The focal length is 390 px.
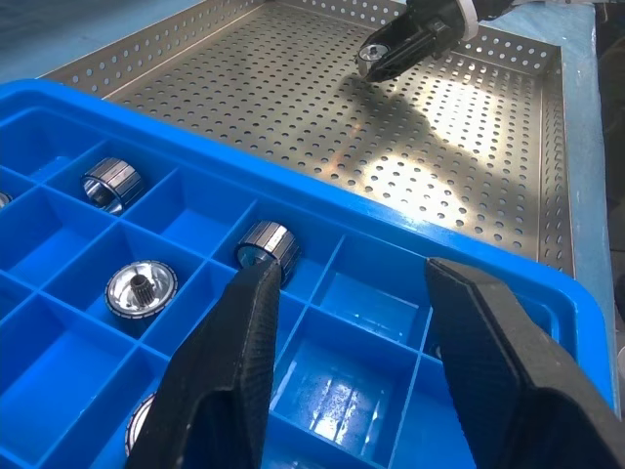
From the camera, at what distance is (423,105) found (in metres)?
0.41

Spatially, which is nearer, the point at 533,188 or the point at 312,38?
the point at 533,188

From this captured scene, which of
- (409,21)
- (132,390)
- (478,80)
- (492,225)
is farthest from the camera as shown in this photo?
(478,80)

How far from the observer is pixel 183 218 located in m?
0.25

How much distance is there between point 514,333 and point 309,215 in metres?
0.16

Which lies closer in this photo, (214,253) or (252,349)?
(252,349)

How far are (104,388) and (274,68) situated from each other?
36.8 centimetres

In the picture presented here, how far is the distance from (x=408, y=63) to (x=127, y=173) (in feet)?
0.94

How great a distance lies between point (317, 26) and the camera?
51.2 centimetres

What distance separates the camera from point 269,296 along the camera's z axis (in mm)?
92

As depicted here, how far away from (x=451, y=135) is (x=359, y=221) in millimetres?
213

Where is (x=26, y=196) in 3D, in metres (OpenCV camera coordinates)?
(-0.159, -0.024, 0.215)

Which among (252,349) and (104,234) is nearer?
(252,349)

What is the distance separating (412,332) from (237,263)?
10.7cm

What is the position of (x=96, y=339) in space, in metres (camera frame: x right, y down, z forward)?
(-0.104, 0.049, 0.187)

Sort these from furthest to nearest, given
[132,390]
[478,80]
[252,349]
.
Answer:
[478,80] → [132,390] → [252,349]

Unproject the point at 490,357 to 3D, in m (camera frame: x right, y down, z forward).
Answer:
(0.033, 0.021, 0.070)

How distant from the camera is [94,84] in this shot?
34.2 cm

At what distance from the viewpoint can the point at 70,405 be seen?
177mm

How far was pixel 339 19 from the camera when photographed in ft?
1.76

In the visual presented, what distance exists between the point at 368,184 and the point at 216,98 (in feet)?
0.58

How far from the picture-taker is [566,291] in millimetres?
184

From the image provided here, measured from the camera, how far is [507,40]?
48.6 cm
